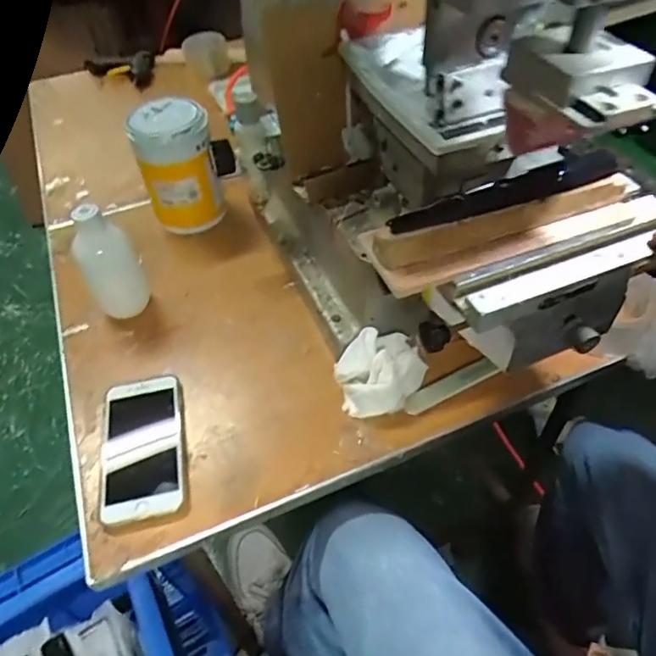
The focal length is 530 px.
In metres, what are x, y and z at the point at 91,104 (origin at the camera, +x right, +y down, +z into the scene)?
(-0.459, -0.433, 1.032)

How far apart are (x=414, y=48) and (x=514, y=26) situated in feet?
0.36

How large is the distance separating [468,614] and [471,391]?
0.21 m

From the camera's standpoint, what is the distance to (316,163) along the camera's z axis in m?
0.60

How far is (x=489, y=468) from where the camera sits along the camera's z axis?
1.18 m

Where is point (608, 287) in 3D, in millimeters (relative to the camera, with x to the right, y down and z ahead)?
(204, -29, 387)

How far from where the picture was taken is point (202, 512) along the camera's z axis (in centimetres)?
50.2

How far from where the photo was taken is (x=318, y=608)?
526 millimetres

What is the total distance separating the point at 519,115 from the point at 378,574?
1.293ft

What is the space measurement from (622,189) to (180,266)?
1.746 feet

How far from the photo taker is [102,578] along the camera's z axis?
0.46 meters

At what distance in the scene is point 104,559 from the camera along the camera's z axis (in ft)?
1.53

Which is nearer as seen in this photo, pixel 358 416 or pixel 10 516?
pixel 358 416

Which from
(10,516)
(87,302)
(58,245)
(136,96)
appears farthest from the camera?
(10,516)

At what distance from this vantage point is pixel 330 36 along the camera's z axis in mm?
517

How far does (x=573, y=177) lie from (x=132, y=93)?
3.058 feet

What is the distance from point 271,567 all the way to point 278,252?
538 millimetres

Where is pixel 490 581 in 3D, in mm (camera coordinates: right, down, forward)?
(330, 516, 1083)

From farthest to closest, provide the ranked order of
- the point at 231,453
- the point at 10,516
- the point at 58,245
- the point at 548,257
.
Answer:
the point at 10,516 > the point at 58,245 > the point at 231,453 > the point at 548,257

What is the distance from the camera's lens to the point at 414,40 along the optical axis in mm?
496

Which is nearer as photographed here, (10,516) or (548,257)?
(548,257)

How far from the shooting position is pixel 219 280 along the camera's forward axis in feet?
2.28

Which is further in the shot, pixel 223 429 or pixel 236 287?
pixel 236 287
